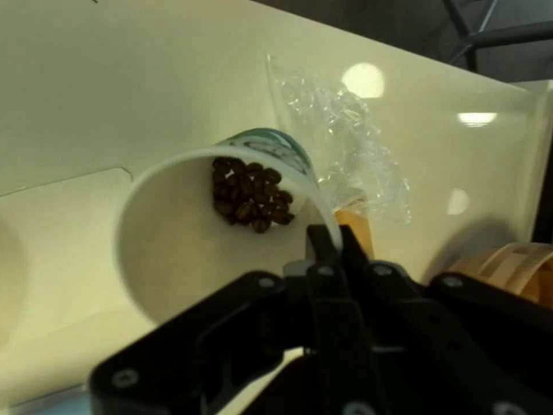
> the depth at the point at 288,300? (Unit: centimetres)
12.2
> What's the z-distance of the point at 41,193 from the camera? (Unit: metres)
0.320
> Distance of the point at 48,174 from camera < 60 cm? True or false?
true
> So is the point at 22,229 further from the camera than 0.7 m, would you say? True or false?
false
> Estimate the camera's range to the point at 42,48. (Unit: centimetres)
30.2
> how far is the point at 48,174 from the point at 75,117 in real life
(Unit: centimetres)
4.9
